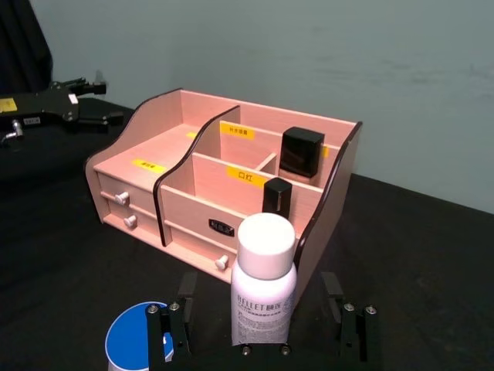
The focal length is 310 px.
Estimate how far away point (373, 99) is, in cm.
47.9
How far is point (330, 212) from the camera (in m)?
0.33
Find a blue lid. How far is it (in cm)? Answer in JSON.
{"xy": [126, 343], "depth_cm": 21.3}
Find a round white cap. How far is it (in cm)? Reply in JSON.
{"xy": [266, 235], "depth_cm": 18.2}
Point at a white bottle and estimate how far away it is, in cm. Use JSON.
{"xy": [263, 270], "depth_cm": 17.8}
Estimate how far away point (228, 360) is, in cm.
10.0
